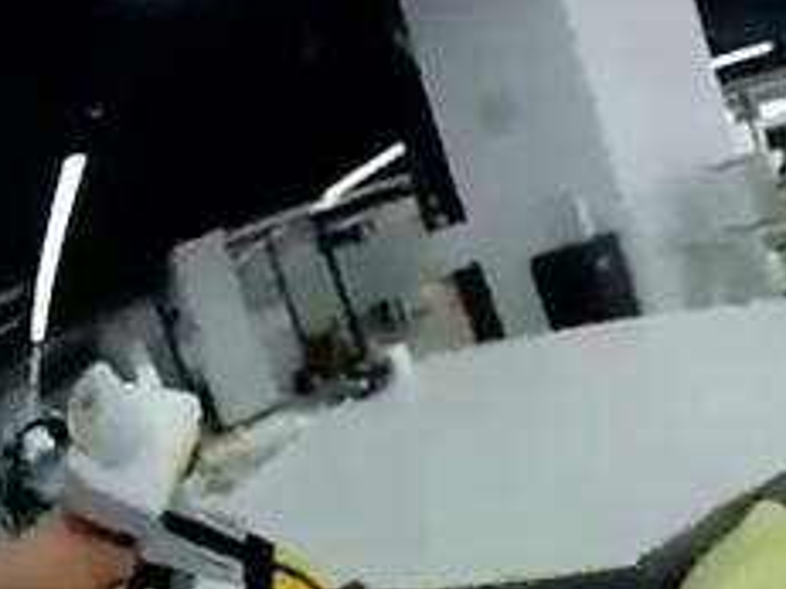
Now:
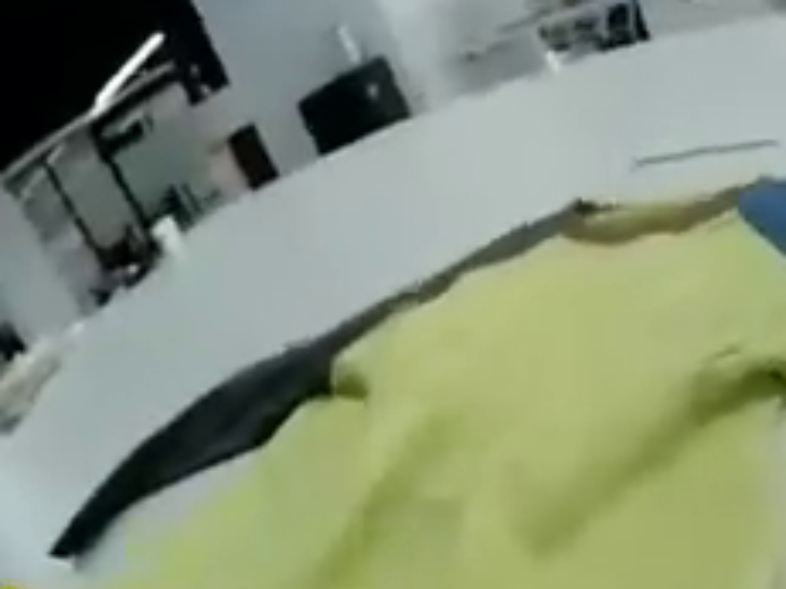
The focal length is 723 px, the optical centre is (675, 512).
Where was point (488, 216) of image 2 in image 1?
[738, 452]
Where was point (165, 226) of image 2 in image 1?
[394, 349]
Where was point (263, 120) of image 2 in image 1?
[491, 264]
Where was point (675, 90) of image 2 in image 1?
out of view
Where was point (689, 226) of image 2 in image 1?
out of view
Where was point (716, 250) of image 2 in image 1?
out of view
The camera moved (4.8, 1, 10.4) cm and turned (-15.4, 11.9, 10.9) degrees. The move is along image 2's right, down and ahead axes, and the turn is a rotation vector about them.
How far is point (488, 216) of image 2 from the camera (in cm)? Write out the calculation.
Same point in image 1: (738, 452)
Lens distortion: too large to triangulate
Depth ~ 53.5 cm
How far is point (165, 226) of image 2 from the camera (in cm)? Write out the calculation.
Same point in image 1: (394, 349)
Lens distortion: too large to triangulate
Depth ~ 132.8 cm
